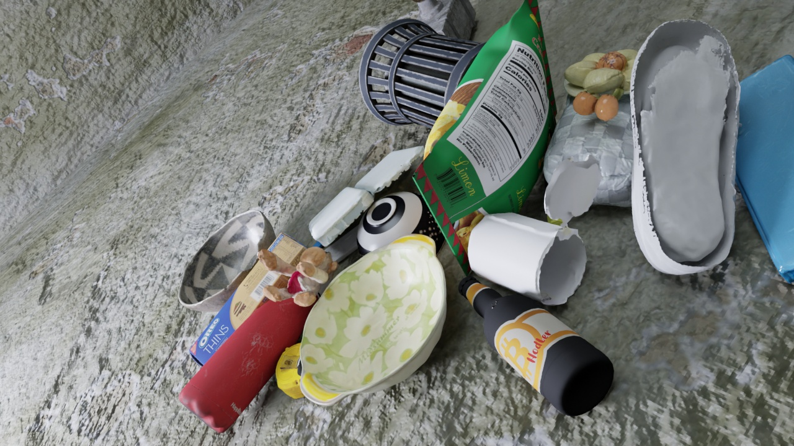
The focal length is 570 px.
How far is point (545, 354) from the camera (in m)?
0.50
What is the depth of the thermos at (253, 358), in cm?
72.7
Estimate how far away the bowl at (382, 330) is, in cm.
63.3
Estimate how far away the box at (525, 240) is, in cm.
56.3
